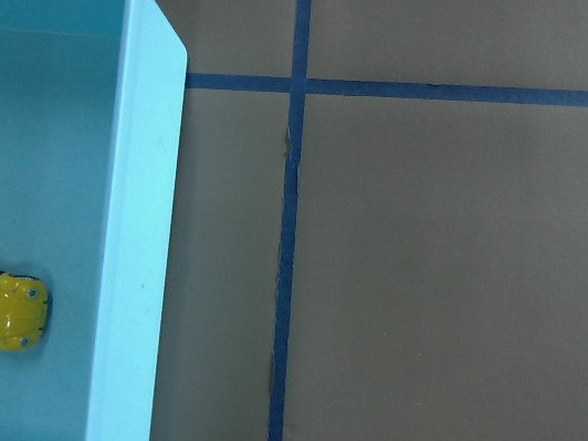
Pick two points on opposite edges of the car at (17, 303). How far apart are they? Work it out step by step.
Real size ≈ 4.9 cm
Endpoints: (17, 275), (17, 350)
Apparent size = 350 - 275 = 75 px
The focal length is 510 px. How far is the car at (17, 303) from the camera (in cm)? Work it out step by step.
Depth = focal length * real size / apparent size = 510 * 4.9 / 75 = 33.3 cm
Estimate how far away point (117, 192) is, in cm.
25.4
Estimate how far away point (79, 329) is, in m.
0.35
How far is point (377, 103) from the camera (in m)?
0.34
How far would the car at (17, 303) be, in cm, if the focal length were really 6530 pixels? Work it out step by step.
Depth = focal length * real size / apparent size = 6530 * 4.9 / 75 = 426.6 cm
